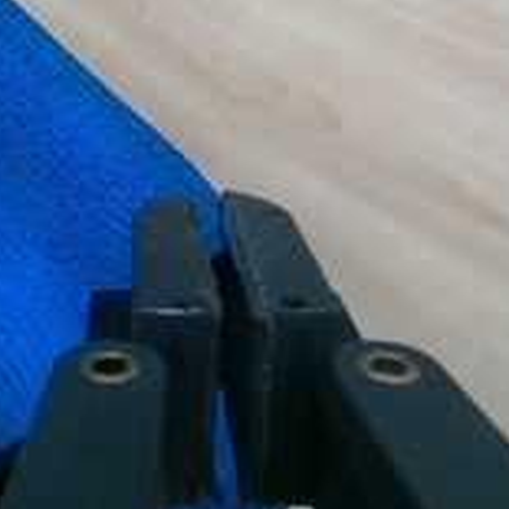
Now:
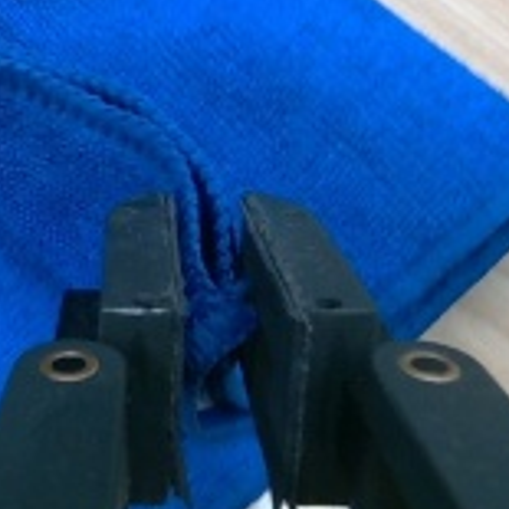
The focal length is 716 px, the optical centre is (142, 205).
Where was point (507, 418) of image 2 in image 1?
on the gripper
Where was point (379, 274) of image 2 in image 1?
out of view
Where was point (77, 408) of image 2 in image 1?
on the gripper
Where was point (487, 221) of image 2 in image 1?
out of view
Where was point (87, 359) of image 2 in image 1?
on the gripper
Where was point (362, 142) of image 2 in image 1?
out of view
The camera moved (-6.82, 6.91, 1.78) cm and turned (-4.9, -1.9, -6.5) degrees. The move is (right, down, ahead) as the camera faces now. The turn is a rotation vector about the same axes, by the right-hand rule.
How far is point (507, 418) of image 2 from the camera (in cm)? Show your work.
In image 1: it moves with the camera, so can't triangulate
Estimated depth ~ 6.1 cm
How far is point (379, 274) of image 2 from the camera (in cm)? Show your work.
In image 1: out of view, so can't triangulate
Estimated depth ~ 12.6 cm
